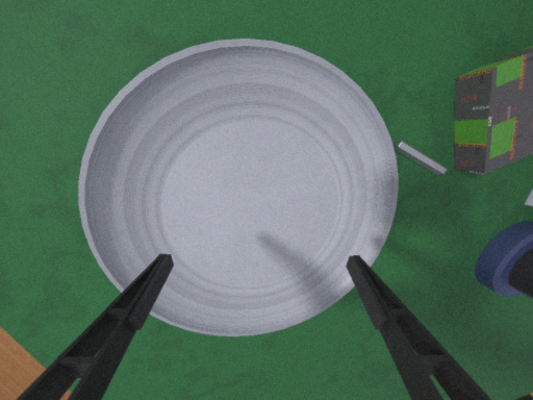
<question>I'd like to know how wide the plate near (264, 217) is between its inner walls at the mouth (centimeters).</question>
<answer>20.9 centimeters</answer>
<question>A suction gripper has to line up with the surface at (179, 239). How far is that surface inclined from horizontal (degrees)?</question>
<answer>0 deg</answer>
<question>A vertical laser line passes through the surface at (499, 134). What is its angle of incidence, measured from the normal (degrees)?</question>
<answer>0 deg</answer>
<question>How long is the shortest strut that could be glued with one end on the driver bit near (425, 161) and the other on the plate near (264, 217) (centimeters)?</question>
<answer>2.0 centimeters</answer>
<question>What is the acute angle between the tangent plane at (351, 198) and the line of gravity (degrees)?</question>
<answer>70 deg</answer>
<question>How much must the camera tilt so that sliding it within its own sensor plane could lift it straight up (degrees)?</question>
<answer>69 deg</answer>
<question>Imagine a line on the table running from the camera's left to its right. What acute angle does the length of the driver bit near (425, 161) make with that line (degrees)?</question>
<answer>25 deg</answer>
